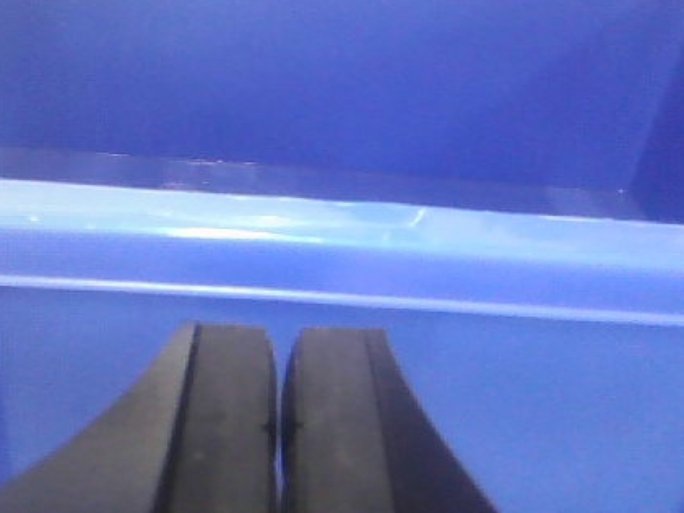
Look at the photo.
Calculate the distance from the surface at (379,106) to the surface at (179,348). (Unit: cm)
They're about 40.5 centimeters apart.
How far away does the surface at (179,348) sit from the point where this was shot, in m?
0.111 meters from the camera.
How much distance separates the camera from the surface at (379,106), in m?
It's 0.499 meters away.
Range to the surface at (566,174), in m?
0.537 meters or so.
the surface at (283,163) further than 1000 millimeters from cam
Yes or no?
no
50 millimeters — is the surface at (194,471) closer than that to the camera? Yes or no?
no
